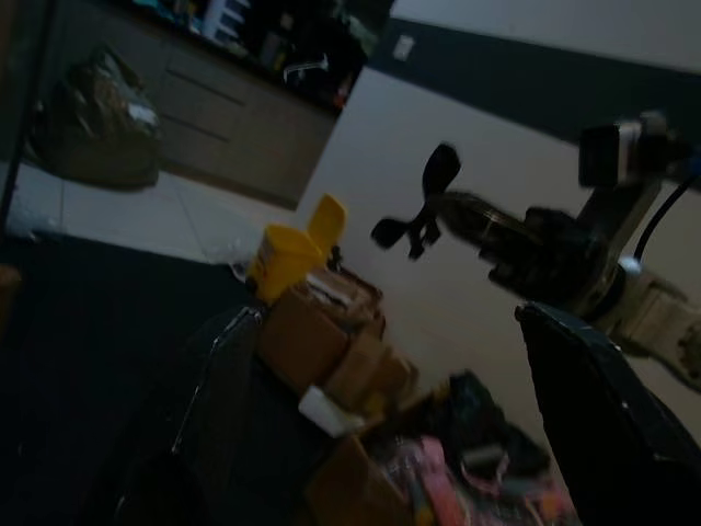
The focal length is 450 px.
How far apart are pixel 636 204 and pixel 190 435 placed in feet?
0.92

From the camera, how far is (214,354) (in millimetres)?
81

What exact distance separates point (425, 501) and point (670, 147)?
64.2cm

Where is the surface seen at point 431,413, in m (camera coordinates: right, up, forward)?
(0.159, -0.316, 0.908)

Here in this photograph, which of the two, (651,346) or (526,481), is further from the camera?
(526,481)

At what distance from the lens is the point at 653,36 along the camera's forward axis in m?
0.89

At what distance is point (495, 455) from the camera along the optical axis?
0.84 metres

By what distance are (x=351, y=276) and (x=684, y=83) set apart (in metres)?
0.87

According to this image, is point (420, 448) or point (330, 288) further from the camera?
point (330, 288)

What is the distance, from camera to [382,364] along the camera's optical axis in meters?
1.06

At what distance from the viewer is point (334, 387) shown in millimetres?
1049

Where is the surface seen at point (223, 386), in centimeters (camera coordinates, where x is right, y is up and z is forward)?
(-2.4, -2.4, 8.4)

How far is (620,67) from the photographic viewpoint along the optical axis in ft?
3.02

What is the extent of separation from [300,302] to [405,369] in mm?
311

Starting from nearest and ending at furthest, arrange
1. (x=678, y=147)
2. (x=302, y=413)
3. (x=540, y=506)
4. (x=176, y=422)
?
(x=176, y=422) < (x=678, y=147) < (x=540, y=506) < (x=302, y=413)

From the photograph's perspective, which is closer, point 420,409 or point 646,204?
point 646,204

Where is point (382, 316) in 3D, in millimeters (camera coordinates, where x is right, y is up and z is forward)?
(84, -161, 1263)

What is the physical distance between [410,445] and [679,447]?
2.571ft

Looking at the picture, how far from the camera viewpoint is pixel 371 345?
1081mm

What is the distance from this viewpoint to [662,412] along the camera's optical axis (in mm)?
70

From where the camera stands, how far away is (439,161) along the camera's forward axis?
0.28 metres

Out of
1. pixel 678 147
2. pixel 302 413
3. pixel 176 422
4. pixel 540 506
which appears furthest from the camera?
pixel 302 413

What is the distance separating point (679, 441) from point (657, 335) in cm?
27.3
